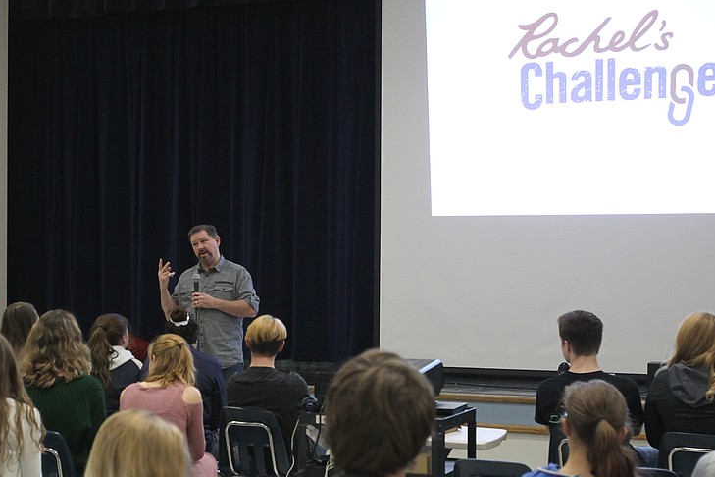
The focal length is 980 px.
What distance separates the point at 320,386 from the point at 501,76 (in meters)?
2.17

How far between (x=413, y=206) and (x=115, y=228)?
2451mm

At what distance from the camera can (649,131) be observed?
5714 mm

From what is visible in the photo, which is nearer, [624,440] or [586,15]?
[624,440]

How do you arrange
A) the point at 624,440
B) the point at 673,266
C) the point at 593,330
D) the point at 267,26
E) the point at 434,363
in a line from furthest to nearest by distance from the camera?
the point at 267,26 > the point at 673,266 > the point at 434,363 > the point at 593,330 > the point at 624,440

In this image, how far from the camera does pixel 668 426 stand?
367 cm

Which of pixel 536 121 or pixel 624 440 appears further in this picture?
pixel 536 121

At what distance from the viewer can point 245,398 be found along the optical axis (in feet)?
13.8

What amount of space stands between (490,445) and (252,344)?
3.62ft

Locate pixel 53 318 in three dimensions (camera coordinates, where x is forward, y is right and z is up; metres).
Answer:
(3.62, -1.14, -0.30)

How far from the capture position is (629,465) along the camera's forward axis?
7.67 feet

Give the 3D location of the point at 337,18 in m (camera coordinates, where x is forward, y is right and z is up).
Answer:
(6.82, -0.14, 1.52)

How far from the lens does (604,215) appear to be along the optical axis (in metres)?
5.89

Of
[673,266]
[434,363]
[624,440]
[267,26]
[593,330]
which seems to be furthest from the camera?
[267,26]

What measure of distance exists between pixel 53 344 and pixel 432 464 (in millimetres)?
1472

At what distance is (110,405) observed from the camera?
4105 mm

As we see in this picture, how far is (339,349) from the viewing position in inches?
268

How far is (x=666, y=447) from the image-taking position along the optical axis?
3.42 metres

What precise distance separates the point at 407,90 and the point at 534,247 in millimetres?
1256

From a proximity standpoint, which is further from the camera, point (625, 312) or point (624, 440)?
point (625, 312)

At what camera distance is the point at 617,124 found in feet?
18.9

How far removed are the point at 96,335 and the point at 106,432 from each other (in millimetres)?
2489

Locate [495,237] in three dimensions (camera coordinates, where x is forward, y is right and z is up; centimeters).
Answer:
(609, 84, 1)
